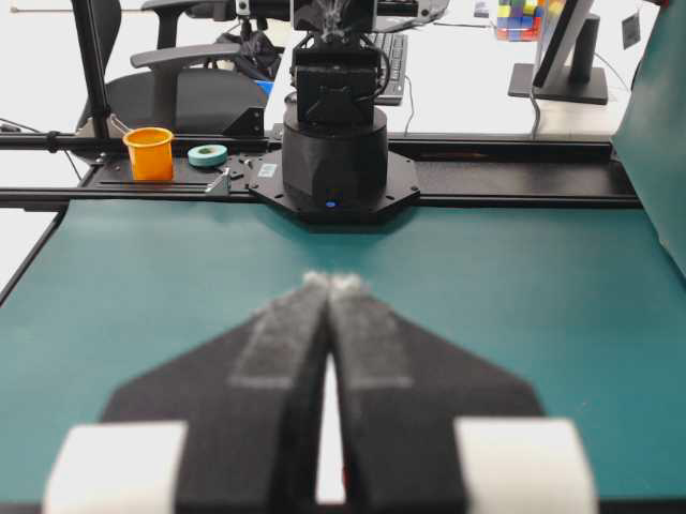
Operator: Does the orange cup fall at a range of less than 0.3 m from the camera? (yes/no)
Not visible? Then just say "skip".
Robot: No.
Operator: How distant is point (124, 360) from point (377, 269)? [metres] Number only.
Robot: 0.265
